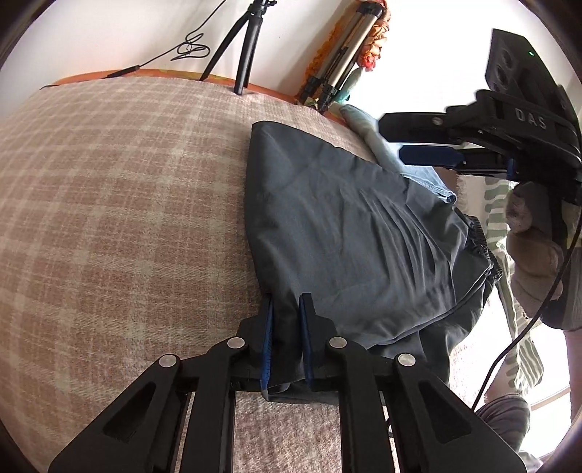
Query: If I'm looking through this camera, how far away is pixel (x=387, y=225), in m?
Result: Estimated at 0.220 metres.
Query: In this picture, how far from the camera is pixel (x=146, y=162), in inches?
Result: 6.3 inches, roughly.
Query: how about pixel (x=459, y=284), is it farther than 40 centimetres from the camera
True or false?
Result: false
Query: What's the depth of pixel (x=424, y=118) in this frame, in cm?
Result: Depth: 8.5 centimetres.
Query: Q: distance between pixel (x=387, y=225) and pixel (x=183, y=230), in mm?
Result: I get 193 millimetres.
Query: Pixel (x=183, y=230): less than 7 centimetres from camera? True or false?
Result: false
